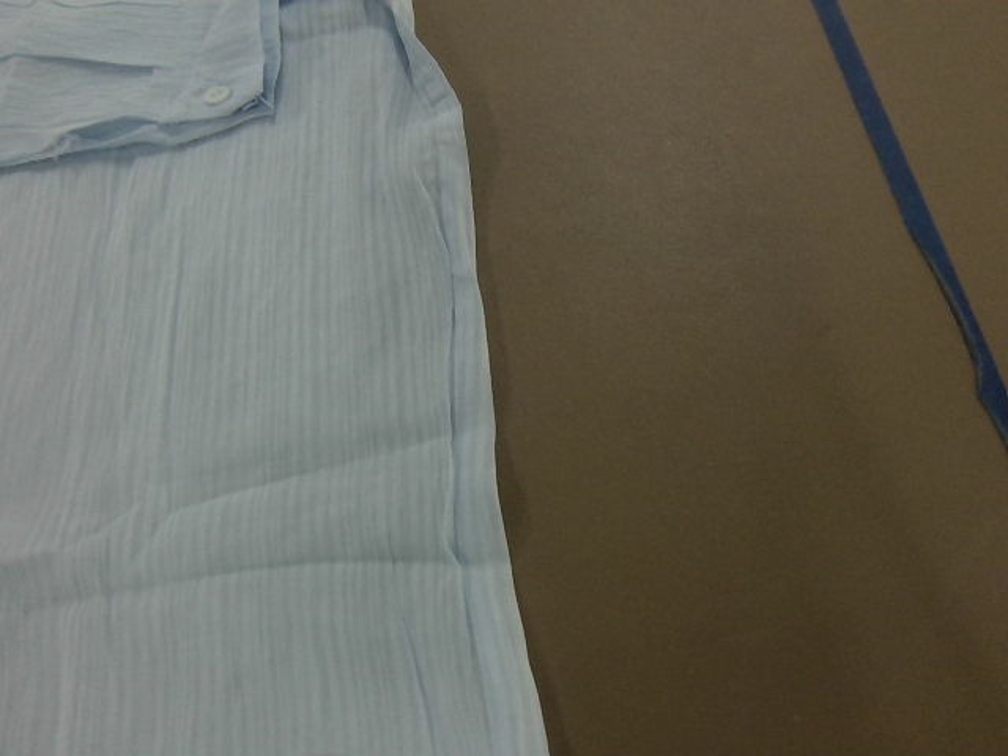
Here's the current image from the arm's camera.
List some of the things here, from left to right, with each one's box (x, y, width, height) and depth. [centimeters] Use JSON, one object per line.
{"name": "light blue shirt", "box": [0, 0, 547, 756], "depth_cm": 26.2}
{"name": "blue tape strip", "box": [813, 0, 195, 444], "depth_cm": 27.0}

